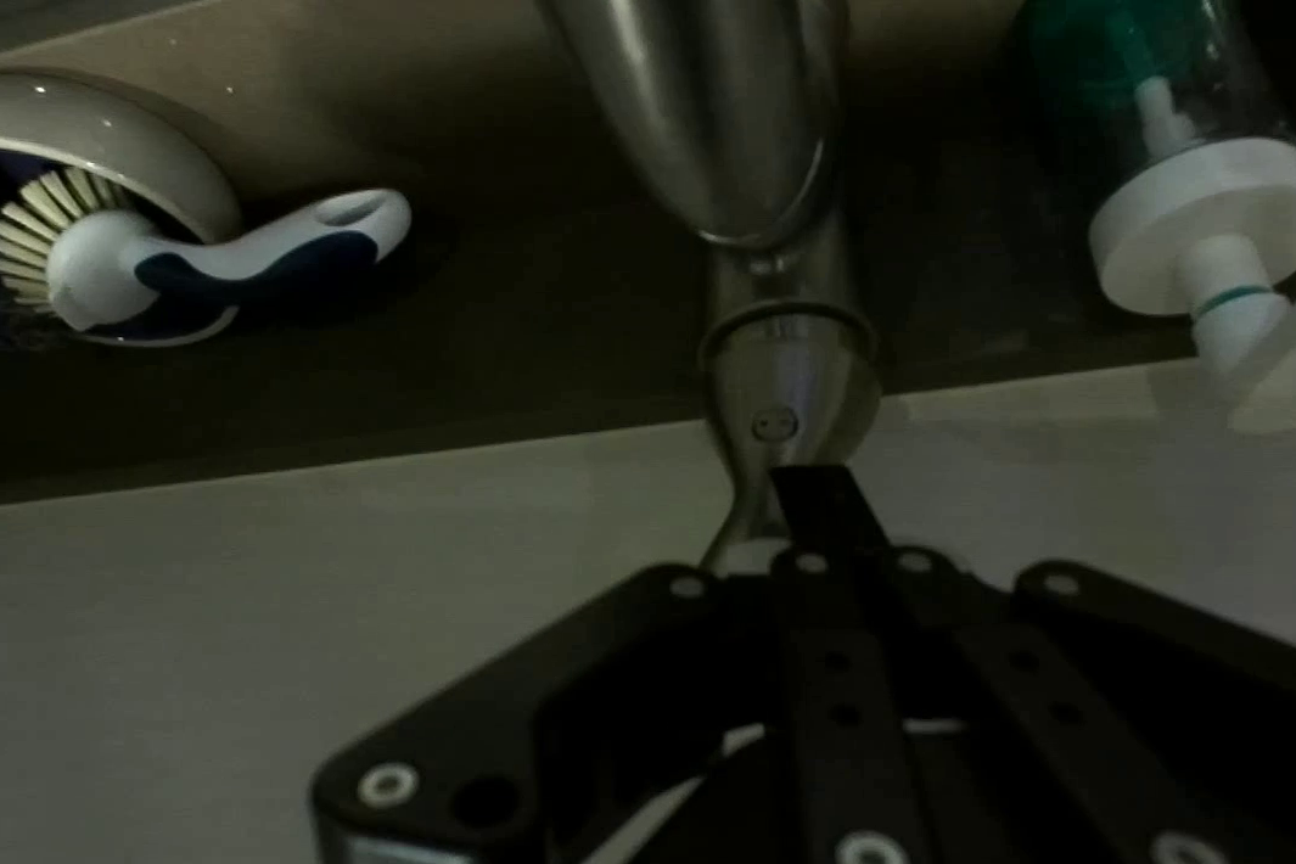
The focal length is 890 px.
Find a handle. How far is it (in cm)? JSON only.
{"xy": [327, 241], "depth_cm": 35.2}
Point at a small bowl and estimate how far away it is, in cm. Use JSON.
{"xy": [41, 117], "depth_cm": 32.4}
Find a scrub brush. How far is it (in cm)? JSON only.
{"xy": [84, 263], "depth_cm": 34.7}
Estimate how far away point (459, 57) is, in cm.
33.0
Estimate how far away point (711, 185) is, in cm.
13.7
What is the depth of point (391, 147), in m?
0.37
